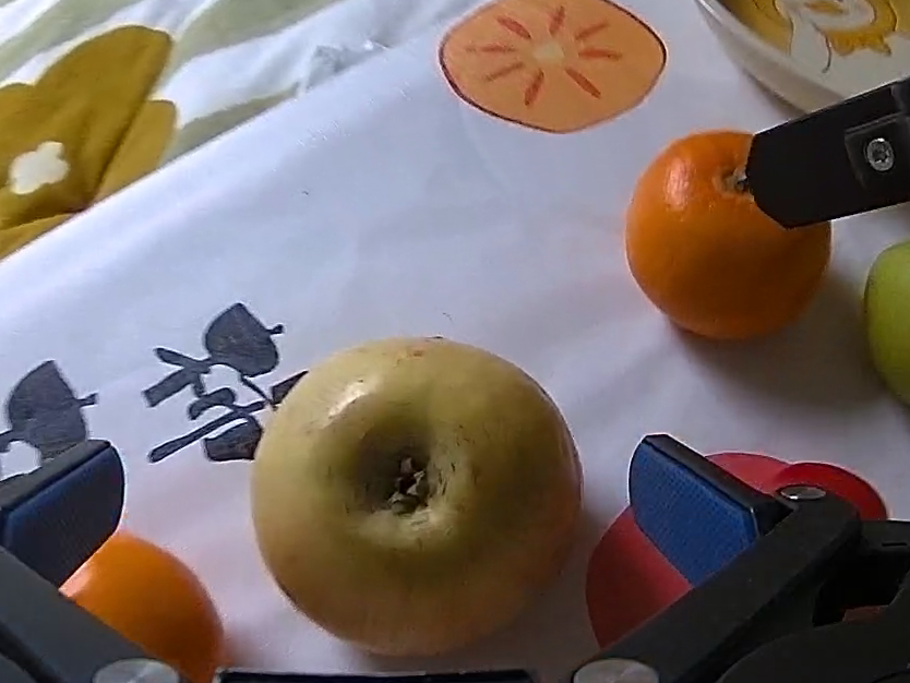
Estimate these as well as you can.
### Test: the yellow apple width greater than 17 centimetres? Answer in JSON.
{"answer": false}

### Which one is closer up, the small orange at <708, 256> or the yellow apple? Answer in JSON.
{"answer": "yellow apple"}

